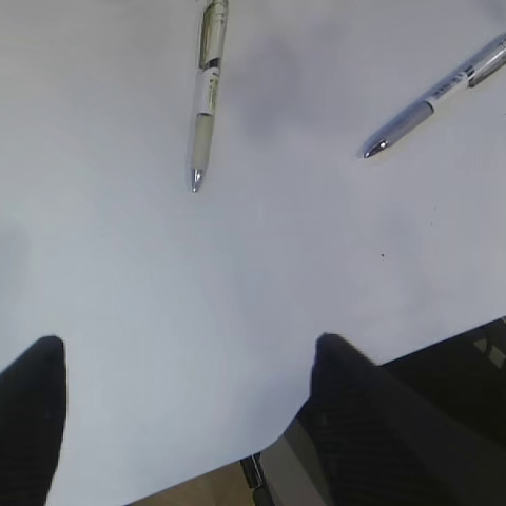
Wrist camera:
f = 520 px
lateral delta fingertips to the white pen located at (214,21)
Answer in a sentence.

Laterally, the white pen located at (214,21) lies away from the gripper tips by 2.1 cm to the right.

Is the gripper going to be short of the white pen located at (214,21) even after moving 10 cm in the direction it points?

yep

